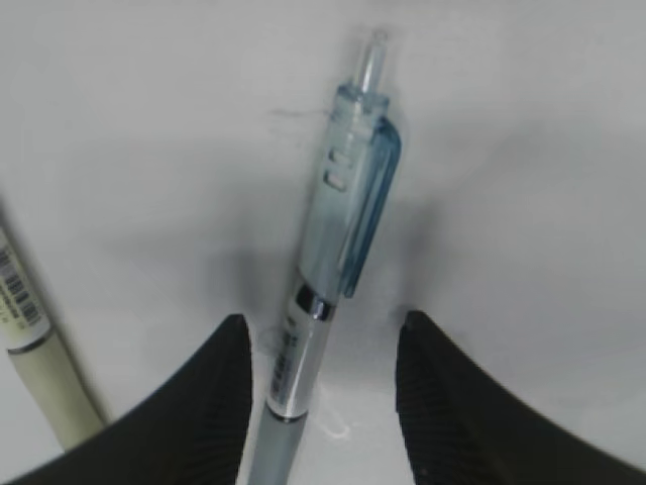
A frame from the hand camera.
To bring the jaws onto the blue pen vertically in the wrist view, the gripper should travel 0.024 meters up.
In the left-right direction, the blue pen is displaced from the claw by 0.003 meters right.
Relative to the camera, the blue pen sits at a depth of 0.109 meters.
